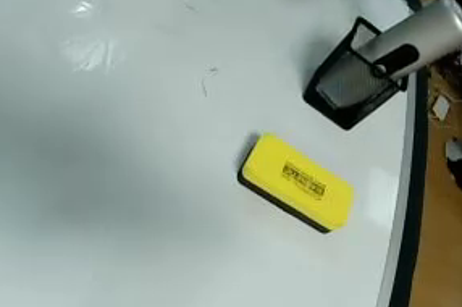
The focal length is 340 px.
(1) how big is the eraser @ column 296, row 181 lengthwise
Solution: 0.114 meters
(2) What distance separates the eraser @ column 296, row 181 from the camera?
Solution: 0.312 meters
